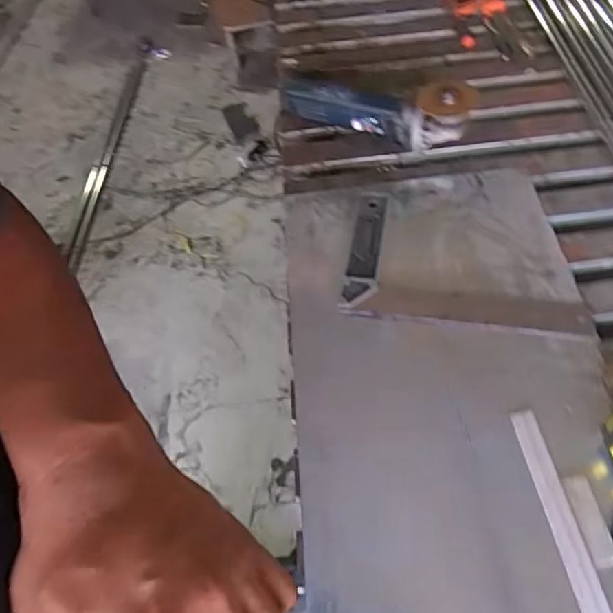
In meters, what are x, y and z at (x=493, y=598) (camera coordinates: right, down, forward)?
(0.165, 0.252, 0.486)

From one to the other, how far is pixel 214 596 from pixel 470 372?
15.48 inches

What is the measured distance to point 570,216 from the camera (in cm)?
67.4

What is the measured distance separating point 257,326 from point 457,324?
1055mm

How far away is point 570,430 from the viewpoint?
548 millimetres

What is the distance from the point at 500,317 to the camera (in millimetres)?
610

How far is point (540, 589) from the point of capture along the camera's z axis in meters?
0.475

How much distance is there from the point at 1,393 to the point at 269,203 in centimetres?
162.7

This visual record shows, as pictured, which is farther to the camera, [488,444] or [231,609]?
[488,444]

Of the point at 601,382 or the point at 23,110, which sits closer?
the point at 601,382

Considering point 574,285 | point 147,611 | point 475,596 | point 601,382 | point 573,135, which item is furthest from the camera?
point 573,135

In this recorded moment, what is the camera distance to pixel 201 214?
1.896 metres

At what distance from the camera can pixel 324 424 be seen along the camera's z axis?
58.3 cm

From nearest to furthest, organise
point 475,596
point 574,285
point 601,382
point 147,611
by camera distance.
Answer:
point 147,611, point 475,596, point 601,382, point 574,285

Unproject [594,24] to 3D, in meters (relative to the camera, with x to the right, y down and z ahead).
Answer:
(0.497, -0.486, 0.844)

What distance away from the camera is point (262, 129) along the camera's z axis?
2.107 metres

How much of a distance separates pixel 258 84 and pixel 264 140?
41.7 cm

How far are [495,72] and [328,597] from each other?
30.02 inches

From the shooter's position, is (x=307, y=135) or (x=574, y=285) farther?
(x=307, y=135)

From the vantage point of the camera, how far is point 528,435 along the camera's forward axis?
1.751 ft

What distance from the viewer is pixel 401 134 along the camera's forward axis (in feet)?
2.427

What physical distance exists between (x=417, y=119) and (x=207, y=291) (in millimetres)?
1153

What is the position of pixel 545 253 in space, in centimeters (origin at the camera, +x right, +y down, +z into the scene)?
(30.2, -6.7, 65.2)
